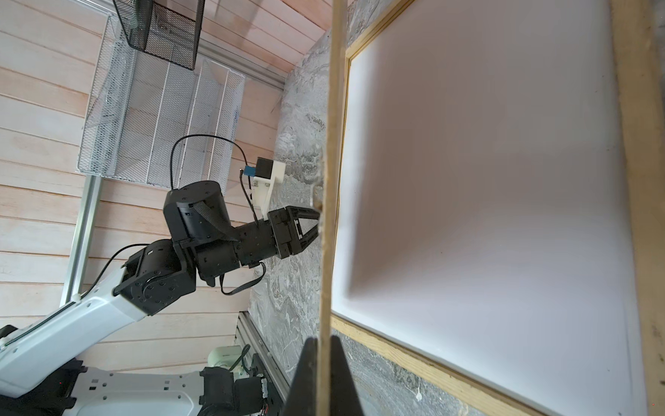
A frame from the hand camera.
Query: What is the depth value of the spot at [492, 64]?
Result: 24.6cm
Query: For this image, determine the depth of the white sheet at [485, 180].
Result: 23.5cm
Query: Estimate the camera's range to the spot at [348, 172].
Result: 42.2cm
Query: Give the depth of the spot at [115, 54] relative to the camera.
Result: 55.1cm
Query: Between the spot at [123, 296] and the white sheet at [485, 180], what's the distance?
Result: 41.7cm
